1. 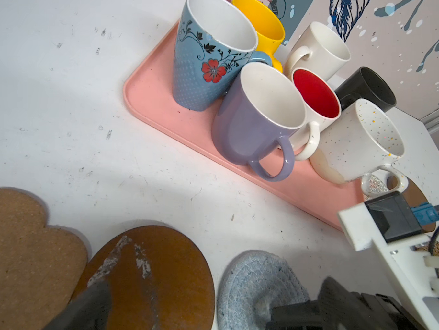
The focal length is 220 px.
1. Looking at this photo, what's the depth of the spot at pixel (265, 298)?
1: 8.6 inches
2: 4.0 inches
1: 8.6 inches
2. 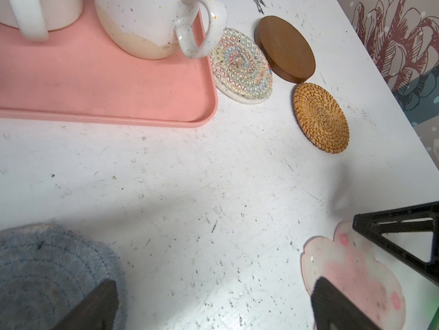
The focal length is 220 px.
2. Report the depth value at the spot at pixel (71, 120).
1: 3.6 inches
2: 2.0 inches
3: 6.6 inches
3: 6.6 inches
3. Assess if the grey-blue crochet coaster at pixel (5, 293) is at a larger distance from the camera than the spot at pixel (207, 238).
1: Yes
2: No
2: No
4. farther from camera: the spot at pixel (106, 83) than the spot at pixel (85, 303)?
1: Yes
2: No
1: Yes
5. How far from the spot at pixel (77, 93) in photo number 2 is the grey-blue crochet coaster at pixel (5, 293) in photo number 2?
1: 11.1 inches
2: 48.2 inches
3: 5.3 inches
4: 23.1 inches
3: 5.3 inches
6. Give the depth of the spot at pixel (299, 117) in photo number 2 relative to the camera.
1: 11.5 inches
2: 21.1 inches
1: 11.5 inches
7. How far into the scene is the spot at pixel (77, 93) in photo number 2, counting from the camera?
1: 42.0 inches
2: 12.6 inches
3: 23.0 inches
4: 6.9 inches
4: 6.9 inches
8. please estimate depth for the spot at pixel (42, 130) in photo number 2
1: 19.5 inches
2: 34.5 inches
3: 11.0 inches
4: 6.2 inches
4: 6.2 inches
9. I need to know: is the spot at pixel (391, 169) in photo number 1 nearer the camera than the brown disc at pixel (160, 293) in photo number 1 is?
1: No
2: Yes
1: No
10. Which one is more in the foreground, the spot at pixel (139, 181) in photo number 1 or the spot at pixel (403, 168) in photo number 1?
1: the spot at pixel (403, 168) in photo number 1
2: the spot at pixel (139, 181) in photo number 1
2: the spot at pixel (139, 181) in photo number 1
